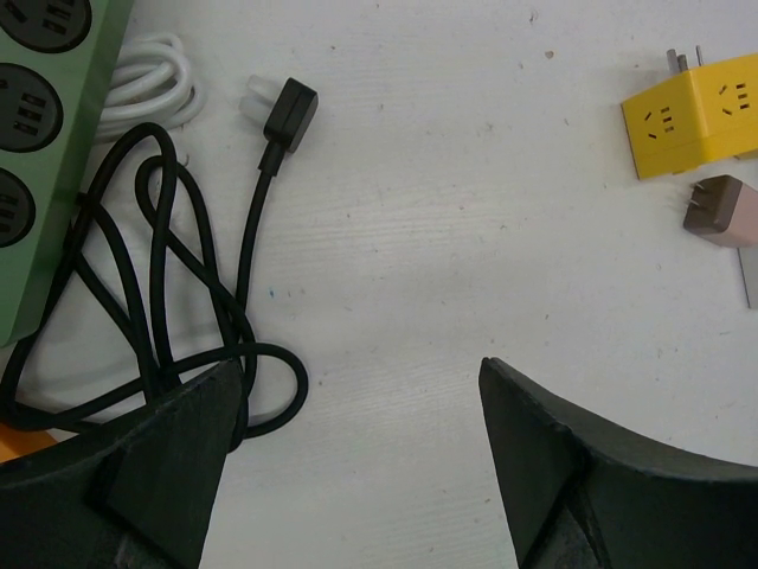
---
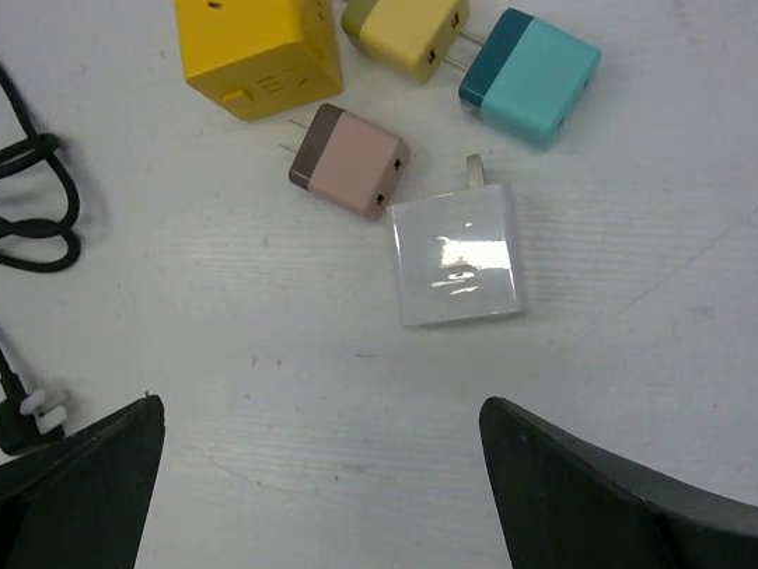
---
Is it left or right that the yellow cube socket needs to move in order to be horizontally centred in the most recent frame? right
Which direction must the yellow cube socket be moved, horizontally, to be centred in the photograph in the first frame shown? left
